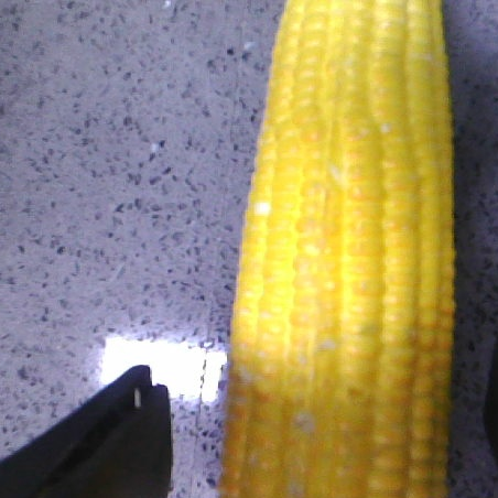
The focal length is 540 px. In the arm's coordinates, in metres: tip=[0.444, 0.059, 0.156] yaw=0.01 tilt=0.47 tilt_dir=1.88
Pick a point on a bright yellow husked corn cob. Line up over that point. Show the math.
Bright yellow husked corn cob: at (337, 401)
Going straight down, the gripper lands at: (327, 400)
Offset right in the picture ~ 0.004 m
Offset up in the picture ~ 0.001 m
Picture right, in the arm's axes = (cos(yaw), sin(yaw)) = (cos(0.01), sin(0.01)) = (1.000, 0.010)
Picture up, in the arm's axes = (-sin(yaw), cos(yaw)) = (-0.010, 1.000)
Move = offset right * picture right + offset up * picture up = 0.004 * (1.000, 0.010) + 0.001 * (-0.010, 1.000) = (0.004, 0.001) m
New position = tip + move = (0.444, 0.059) + (0.004, 0.001) = (0.448, 0.060) m
Length of the move = sqrt(0.004**2 + 0.001**2) = 0.004 m
Lined up to begin with (within 0.02 m)? 0.004 < 0.02, so yes
